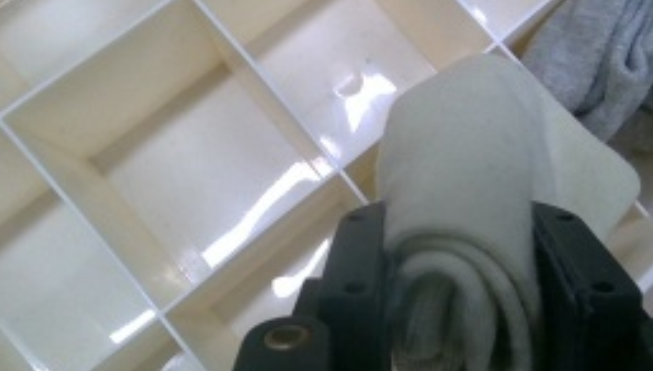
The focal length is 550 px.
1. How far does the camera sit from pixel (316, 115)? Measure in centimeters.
I'd estimate 19.5 centimeters.
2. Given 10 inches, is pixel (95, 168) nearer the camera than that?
yep
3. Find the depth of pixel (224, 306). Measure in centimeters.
That's 18.6 centimeters.
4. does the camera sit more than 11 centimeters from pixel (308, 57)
yep
